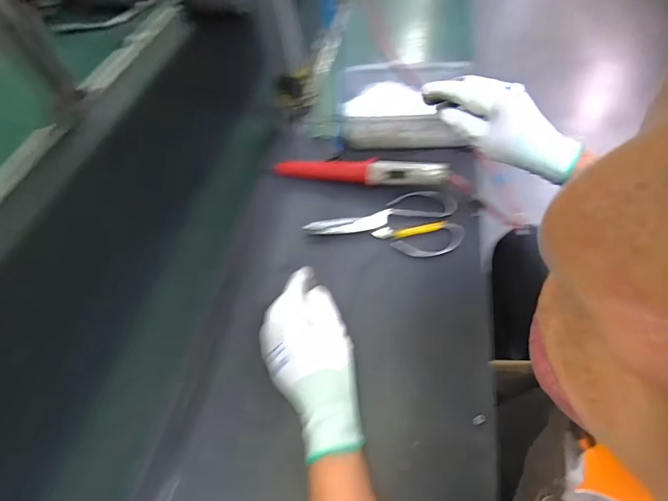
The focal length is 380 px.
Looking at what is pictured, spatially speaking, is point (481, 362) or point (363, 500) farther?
point (481, 362)

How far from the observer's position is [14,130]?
761 millimetres

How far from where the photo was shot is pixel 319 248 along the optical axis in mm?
508

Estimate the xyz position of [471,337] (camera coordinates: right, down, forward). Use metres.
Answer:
(0.164, 0.103, 0.436)

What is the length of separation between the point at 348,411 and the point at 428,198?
0.328 meters

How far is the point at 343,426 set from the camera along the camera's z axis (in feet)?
1.114

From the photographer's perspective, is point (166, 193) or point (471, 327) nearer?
point (471, 327)

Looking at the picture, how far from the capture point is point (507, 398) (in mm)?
478

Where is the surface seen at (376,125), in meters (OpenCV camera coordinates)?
(0.067, -0.190, 0.573)

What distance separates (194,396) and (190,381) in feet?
0.055

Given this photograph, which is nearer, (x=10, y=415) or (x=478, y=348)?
(x=478, y=348)

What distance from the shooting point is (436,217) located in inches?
20.64

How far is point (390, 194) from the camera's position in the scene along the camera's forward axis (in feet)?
1.830

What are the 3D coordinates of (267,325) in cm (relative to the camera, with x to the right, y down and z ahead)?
(-6.6, 7.7, 40.3)

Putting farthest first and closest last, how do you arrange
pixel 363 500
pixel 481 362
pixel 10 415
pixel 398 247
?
pixel 10 415 → pixel 398 247 → pixel 481 362 → pixel 363 500

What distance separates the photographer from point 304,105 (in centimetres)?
65.4

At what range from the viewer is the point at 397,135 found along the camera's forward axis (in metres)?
0.586

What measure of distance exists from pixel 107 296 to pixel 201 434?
418 mm

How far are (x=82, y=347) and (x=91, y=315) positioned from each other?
0.055 meters

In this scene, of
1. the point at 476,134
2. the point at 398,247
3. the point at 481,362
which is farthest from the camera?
the point at 398,247

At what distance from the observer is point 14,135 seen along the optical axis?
0.764m

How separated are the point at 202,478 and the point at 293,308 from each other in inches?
7.35

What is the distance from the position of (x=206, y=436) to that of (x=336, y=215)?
319mm
